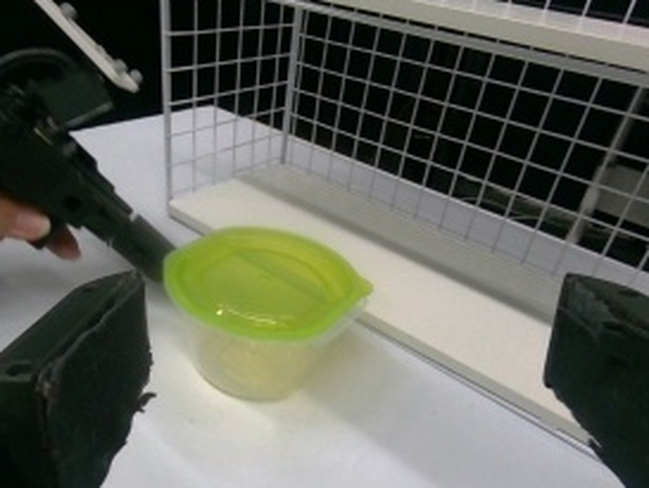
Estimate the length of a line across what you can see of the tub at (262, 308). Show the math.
True size ≈ 10.2 cm
Opposite edges: (198, 367), (303, 235)
Apparent size = √((303 − 198)² + (367 − 235)²) = 169 px
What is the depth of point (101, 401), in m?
0.076
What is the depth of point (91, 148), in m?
0.557
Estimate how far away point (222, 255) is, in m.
0.304
